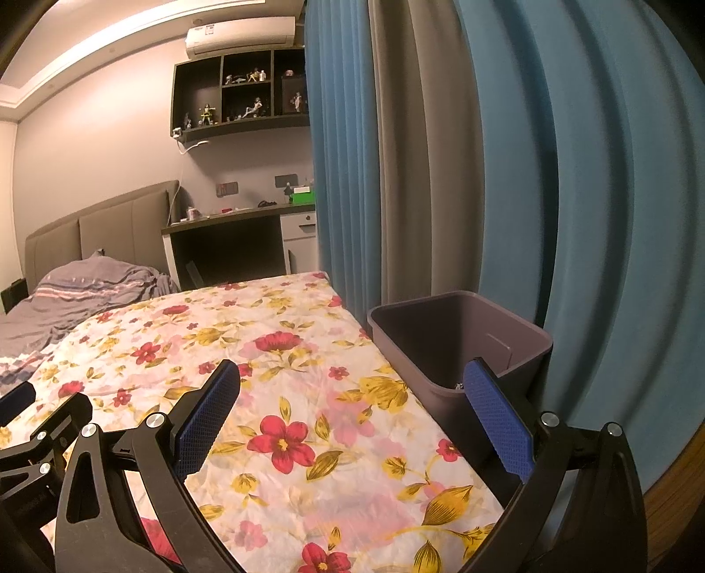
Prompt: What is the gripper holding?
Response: Nothing

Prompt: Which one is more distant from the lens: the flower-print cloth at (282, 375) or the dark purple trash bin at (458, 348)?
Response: the dark purple trash bin

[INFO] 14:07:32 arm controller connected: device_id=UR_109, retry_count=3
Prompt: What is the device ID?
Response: The device ID is UR_109.

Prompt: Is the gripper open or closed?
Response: Open

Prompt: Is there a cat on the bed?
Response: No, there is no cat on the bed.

